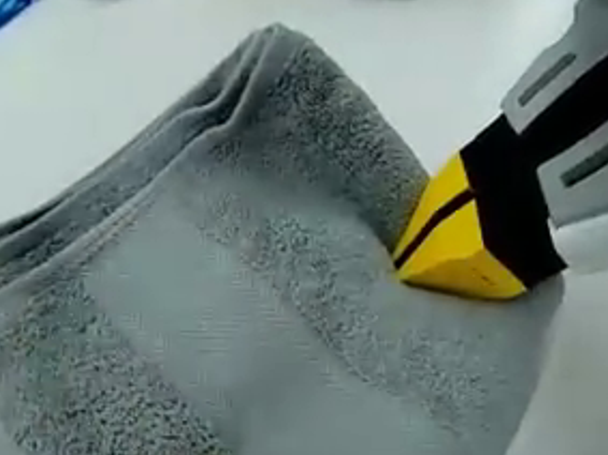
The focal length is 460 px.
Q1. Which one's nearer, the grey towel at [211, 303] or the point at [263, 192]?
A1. the grey towel at [211, 303]

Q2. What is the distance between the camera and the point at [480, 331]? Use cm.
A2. approximately 14.4 cm

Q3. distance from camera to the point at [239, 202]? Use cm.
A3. approximately 15.0 cm

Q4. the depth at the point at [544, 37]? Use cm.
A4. approximately 41.2 cm

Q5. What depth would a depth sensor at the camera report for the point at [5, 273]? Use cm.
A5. approximately 12.6 cm

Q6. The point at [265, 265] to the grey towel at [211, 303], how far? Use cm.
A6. approximately 2.1 cm

